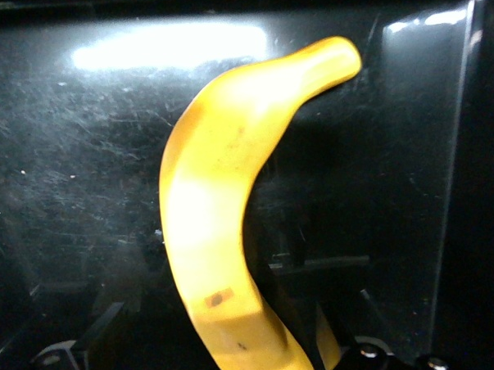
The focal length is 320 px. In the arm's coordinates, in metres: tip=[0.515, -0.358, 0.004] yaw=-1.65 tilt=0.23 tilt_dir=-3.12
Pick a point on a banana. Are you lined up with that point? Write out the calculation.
Banana: at (218, 232)
Where the gripper would land: (224, 307)
Gap right in the picture ~ 0.001 m
Gap up in the picture ~ 0.055 m
Picture right, in the arm's axes = (cos(yaw), sin(yaw)) = (cos(-1.65), sin(-1.65)) = (-0.079, -0.997)
Picture up, in the arm's axes = (-sin(yaw), cos(yaw)) = (0.997, -0.079)
Move = gap right * picture right + gap up * picture up = 0.001 * (-0.079, -0.997) + 0.055 * (0.997, -0.079) = (0.055, -0.005) m
Goal = tip + move = (0.515, -0.358) + (0.055, -0.005) = (0.570, -0.363) m
Length of the move = sqrt(0.055**2 + (-0.005)**2) = 0.055 m
Lined up (within 0.02 m)? 0.055 >= 0.02, so no
